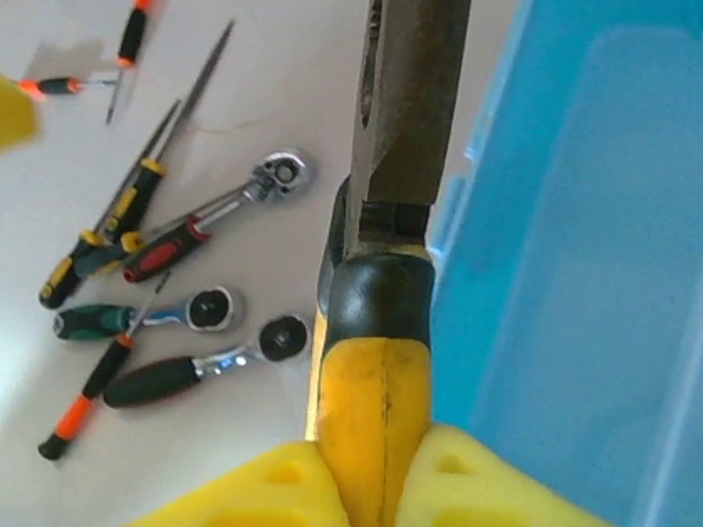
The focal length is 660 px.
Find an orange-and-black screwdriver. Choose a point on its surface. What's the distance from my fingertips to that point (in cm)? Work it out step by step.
Where the fingertips would meet: at (370, 474), depth ≈ 9.4 cm
Orange-and-black screwdriver: at (113, 360), depth ≈ 40.8 cm
Forward = object depth - fingertip depth = 40.8 - 9.4 = 31.4 cm
Right of the fingertips ≈ -15.5 cm
Down from the fingertips ≈ 4.2 cm
Straight-line distance = sqrt(forward^2 + right^2 + down^2) = sqrt(31.4^2 + (-15.5)^2 + 4.2^2) = 35.3 cm
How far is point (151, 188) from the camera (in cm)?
44.7
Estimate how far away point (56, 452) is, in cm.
41.4
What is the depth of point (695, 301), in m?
0.267
